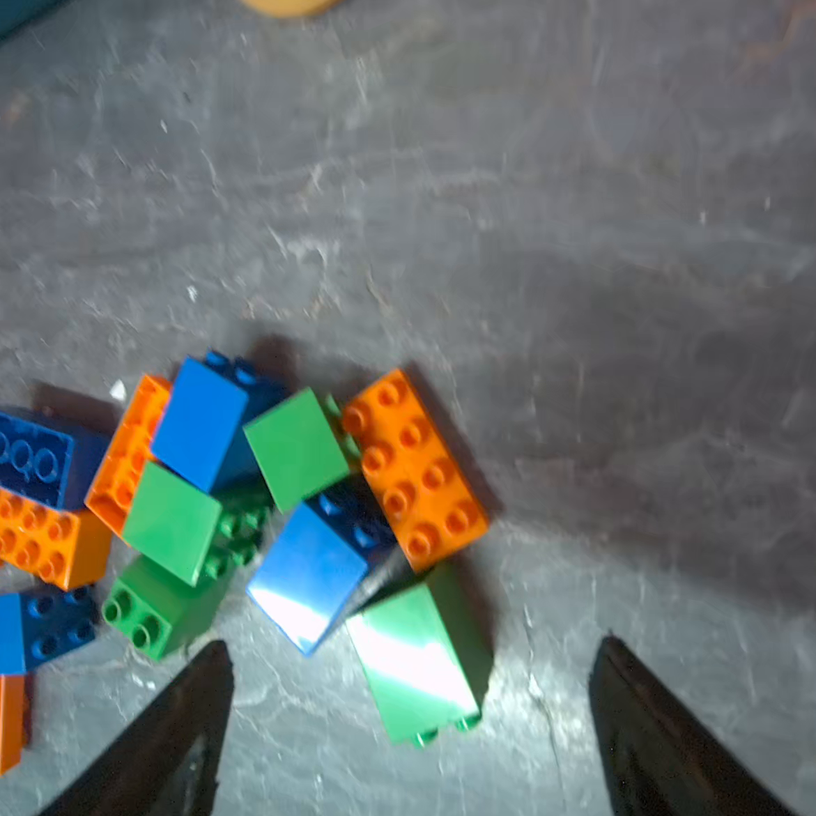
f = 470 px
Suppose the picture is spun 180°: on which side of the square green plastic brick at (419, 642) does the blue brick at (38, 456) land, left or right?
Right
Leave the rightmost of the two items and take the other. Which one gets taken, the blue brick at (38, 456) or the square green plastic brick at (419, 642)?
The blue brick
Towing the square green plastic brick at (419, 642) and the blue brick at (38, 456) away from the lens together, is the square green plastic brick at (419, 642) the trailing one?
Yes
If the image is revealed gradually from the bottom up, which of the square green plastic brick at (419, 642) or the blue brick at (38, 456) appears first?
The square green plastic brick
